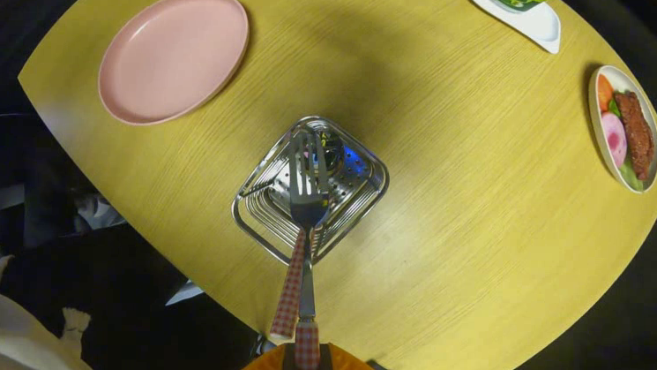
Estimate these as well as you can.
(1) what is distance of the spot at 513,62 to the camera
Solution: It's roughly 25.1 centimetres from the lens.
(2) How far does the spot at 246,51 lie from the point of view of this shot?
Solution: It's roughly 27.2 centimetres from the lens.
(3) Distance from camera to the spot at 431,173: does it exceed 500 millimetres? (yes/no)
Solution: no
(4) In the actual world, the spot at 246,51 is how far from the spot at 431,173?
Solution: About 23.9 centimetres, straight-line.
